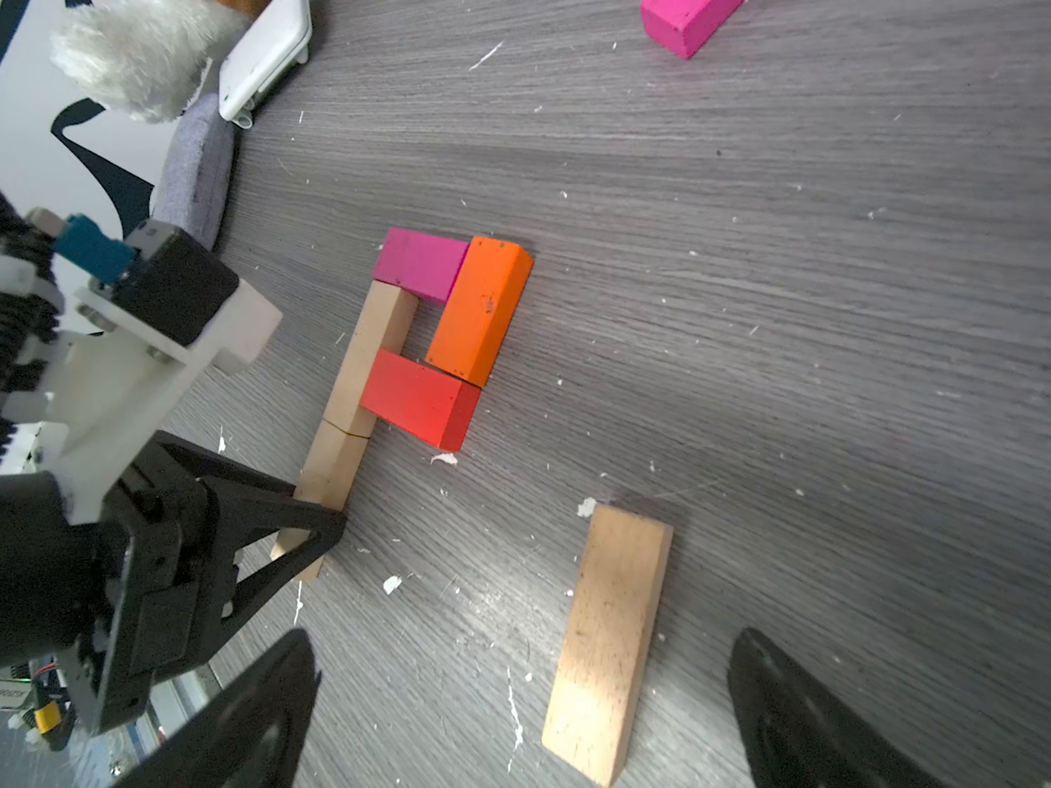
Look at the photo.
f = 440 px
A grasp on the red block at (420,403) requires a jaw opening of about 3 cm.
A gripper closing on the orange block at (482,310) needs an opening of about 3 cm.
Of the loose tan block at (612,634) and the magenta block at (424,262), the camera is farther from the magenta block.
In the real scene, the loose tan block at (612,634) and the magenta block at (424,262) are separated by 17 cm, point to point.
